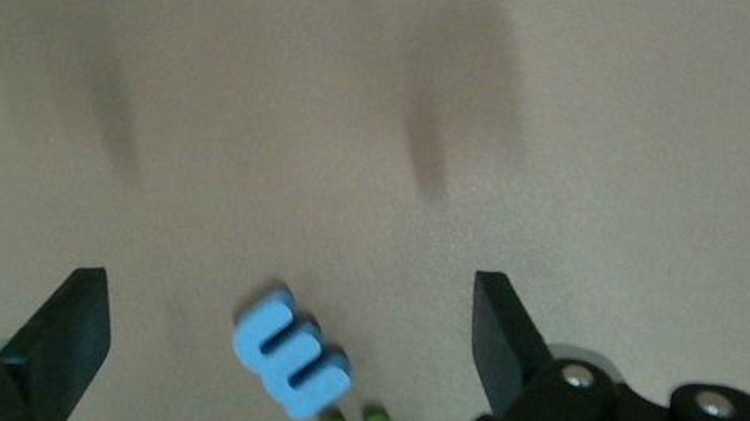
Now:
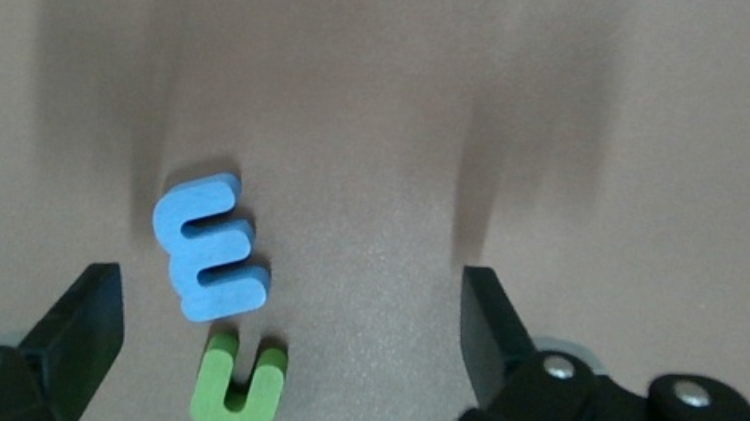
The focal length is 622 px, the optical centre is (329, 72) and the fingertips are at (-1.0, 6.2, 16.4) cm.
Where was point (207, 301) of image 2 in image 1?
[304, 400]
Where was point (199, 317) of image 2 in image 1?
[303, 415]
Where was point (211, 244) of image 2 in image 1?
[288, 353]
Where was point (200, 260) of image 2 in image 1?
[284, 369]
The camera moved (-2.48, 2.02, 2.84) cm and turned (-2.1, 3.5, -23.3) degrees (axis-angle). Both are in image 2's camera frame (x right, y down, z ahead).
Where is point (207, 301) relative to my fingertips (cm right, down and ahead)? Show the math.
Match in image 1: (304, 400)
Lens distortion: small
Corrected for the turn = (304, 400) rotated by (2.1, -3.5, 23.3) degrees = (145, 332)
Disparity in x = 145 - 207 = -62 px
Pixels from centre = 145 - 329 = -184 px
Depth = (focal length · move right - pixels from centre · move ahead) / disparity = (622 · (-2.48) - (-184) · 2.84) / (-62) = (-1542.56 - (-522.56)) / (-62) = -1020 / (-62) = 16.5 cm
Right of the camera = (x - centre x) · depth / focal length = (207 - 329) · 16.5 / 622 = -3.2 cm
Down from the camera = (y - centre y) · depth / focal length = (301 - 72) · 16.5 / 622 = 6.1 cm
From the fingertips = (right, down, depth) - fingertips = (-3.2, 6.1, 16.5) - (-1.0, 6.2, 16.4) = (-2.2, -0.1, 0.1) cm
Would the fingertips close on that exact spot? maybe
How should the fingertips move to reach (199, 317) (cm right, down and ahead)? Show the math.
Match in image 1: (303, 415)
Lens distortion: small
Corrected for the turn = (303, 415) rotated by (2.1, -3.5, 23.3) degrees = (138, 345)
Disparity in x = 138 - 199 = -61 px
Pixels from centre = 138 - 329 = -191 px
Depth = (focal length · move right - pixels from centre · move ahead) / disparity = (622 · (-2.48) - (-191) · 2.84) / (-61) = (-1542.56 - (-542.44)) / (-61) = -1000.12 / (-61) = 16.4 cm
Right of the camera = (x - centre x) · depth / focal length = (199 - 329) · 16.4 / 622 = -3.4 cm
Down from the camera = (y - centre y) · depth / focal length = (317 - 72) · 16.4 / 622 = 6.5 cm
From the fingertips = (right, down, depth) - fingertips = (-3.4, 6.5, 16.4) - (-1.0, 6.2, 16.4) = (-2.4, 0.3, 0.0) cm
Would the fingertips close on that exact spot? maybe
